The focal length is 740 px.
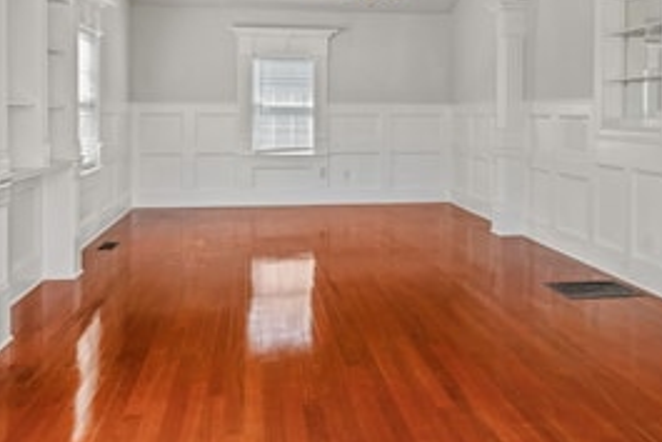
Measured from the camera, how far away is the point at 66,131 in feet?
17.5

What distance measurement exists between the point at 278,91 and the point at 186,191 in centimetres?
168

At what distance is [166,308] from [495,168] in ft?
12.8

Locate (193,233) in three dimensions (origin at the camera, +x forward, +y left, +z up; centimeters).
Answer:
(735, 131, -9)

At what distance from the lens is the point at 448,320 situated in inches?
164

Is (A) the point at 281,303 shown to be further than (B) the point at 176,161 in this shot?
No

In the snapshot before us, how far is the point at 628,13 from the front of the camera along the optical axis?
5039 mm

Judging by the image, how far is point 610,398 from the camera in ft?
9.79

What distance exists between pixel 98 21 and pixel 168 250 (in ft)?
6.93

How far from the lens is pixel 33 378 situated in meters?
3.38

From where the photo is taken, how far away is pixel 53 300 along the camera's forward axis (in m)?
4.76

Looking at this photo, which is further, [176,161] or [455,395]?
[176,161]

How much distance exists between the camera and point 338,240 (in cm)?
682

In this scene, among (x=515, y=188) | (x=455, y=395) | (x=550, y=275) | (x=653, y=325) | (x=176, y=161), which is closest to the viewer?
(x=455, y=395)

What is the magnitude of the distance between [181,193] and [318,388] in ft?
21.1

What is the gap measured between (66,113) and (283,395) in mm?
3136

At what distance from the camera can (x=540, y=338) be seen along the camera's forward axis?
3799 mm

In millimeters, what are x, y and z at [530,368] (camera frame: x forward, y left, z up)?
(3355, -903, -646)

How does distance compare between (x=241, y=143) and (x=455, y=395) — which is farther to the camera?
(x=241, y=143)

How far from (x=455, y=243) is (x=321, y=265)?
60.8 inches

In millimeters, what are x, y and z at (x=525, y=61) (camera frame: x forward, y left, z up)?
(6726, -1838, 1509)

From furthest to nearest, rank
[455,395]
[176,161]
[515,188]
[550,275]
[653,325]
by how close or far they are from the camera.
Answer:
[176,161] → [515,188] → [550,275] → [653,325] → [455,395]

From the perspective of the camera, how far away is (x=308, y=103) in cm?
935
